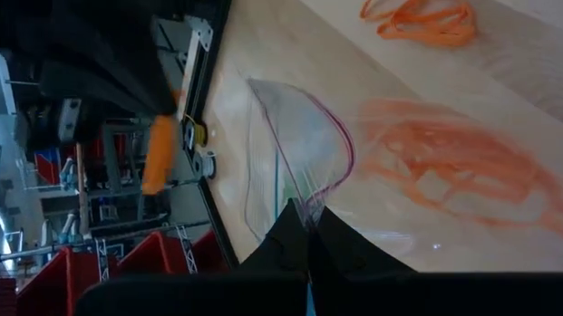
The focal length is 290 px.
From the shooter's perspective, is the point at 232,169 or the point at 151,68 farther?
the point at 232,169

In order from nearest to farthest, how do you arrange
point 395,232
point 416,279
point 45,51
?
point 416,279 < point 45,51 < point 395,232

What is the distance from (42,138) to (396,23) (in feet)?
1.042

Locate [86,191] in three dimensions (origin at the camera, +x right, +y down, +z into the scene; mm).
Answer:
(-2145, 370, 3206)

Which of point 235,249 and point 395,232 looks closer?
point 395,232

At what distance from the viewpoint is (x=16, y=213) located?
3413mm

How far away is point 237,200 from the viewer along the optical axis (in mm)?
595

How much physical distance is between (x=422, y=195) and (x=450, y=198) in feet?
0.081

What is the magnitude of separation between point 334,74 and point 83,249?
1.237 meters

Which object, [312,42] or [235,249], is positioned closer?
[312,42]

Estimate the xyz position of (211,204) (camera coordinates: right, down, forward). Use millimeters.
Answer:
(-165, 110, 695)

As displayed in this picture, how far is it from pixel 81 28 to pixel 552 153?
12.00 inches

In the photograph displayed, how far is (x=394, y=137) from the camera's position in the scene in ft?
0.967

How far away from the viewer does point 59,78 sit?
17.7 cm

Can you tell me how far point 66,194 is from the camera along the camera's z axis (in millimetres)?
3522

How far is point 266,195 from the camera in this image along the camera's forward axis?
0.500m

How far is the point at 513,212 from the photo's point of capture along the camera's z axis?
215 millimetres

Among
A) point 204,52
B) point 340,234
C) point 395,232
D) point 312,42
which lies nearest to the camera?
point 340,234

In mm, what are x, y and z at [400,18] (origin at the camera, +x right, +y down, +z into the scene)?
(115, -135, 283)

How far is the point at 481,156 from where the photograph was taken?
0.230 meters

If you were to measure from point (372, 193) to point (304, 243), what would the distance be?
26.6cm

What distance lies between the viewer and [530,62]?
0.203 metres

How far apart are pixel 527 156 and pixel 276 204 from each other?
1.102 ft
